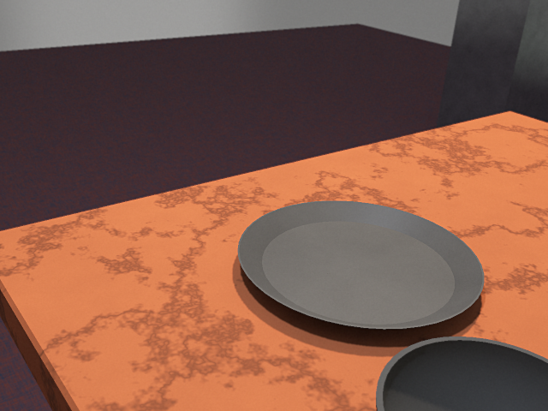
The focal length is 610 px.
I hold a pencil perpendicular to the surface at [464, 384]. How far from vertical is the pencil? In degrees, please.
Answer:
48
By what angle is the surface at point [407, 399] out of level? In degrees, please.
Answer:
51
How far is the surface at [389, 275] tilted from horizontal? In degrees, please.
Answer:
0
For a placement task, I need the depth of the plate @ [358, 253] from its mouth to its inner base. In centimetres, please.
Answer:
0.8
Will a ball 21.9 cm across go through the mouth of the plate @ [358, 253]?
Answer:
No.
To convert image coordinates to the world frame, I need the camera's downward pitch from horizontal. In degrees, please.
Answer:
26
